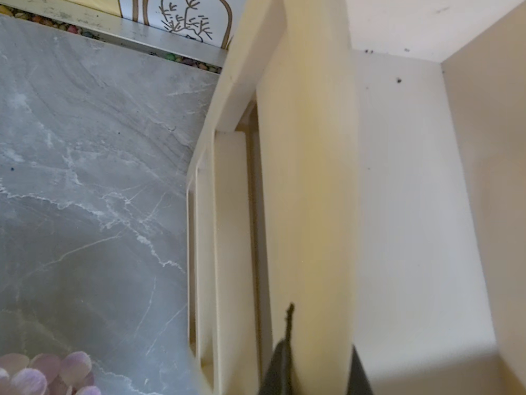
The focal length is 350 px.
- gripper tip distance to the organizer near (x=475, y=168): 0.14 m
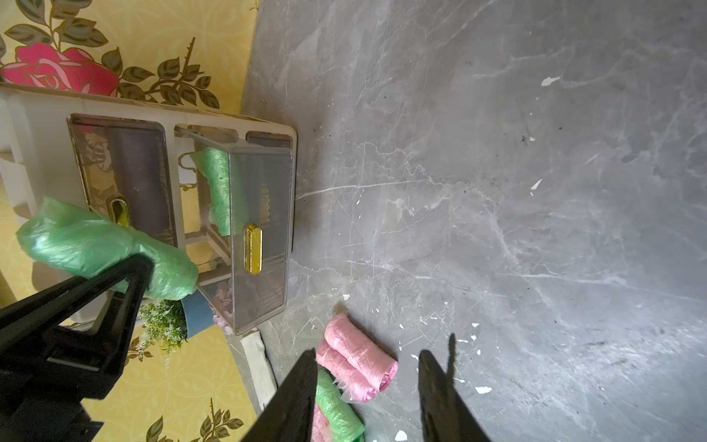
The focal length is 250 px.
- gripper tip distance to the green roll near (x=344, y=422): 0.34 m
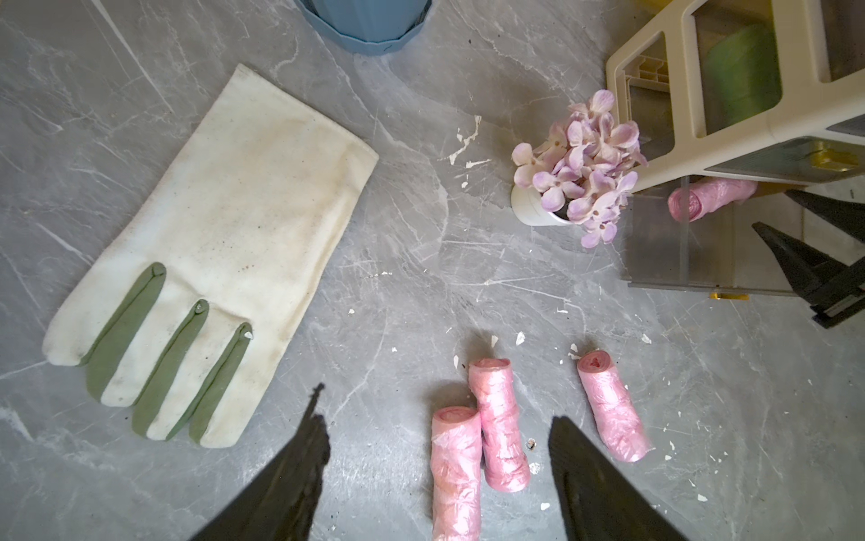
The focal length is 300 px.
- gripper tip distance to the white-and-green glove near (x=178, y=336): 0.22 m
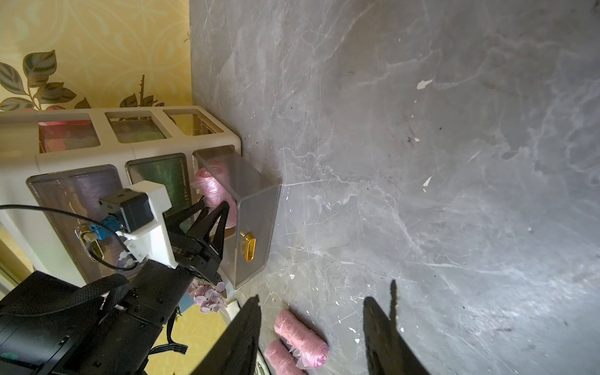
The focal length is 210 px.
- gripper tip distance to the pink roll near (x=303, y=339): 0.29 m
